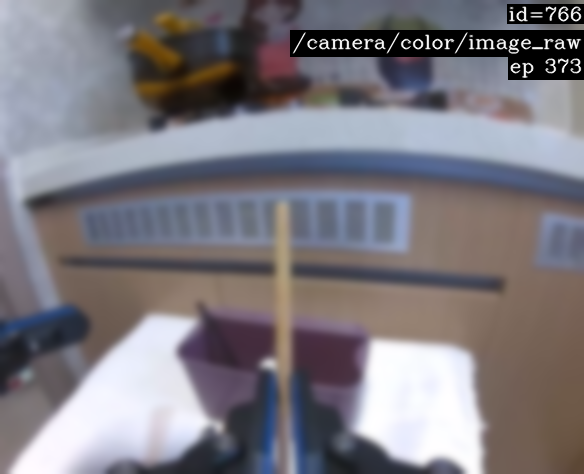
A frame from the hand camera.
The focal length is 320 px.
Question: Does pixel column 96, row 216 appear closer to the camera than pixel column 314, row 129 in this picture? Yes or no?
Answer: no

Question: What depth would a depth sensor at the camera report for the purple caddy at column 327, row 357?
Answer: approximately 33.1 centimetres

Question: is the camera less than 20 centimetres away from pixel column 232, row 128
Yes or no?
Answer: no

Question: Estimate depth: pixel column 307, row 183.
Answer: approximately 42.5 centimetres

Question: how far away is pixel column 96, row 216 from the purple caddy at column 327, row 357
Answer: approximately 49.7 centimetres

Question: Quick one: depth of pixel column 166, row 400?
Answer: approximately 36.1 centimetres

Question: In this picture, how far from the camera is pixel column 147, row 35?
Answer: approximately 41.3 centimetres

